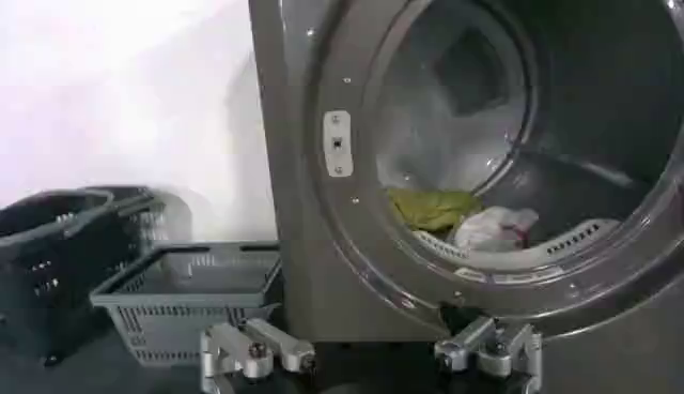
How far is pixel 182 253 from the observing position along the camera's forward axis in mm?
53

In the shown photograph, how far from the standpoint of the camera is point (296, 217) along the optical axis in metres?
0.03

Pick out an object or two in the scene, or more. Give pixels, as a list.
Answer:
- green garment (429,207)

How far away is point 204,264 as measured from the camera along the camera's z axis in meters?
0.05
